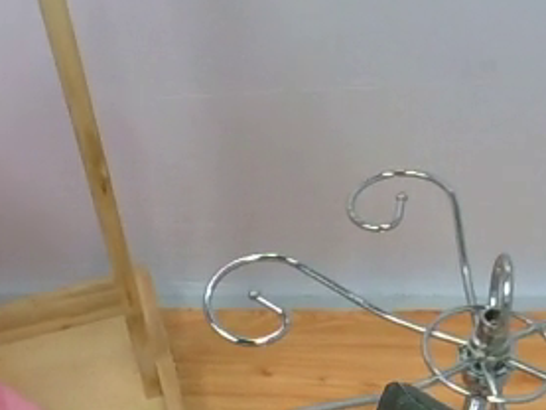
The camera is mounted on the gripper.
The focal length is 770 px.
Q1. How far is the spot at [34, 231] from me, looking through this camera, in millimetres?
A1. 833 millimetres

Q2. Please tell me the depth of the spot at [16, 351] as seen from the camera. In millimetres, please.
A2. 787 millimetres

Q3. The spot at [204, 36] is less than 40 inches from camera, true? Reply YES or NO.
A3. YES

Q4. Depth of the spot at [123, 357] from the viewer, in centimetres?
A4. 77.1 centimetres

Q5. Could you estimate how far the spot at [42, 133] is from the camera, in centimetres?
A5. 75.7 centimetres

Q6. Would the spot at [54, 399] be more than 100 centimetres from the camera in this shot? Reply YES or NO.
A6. NO

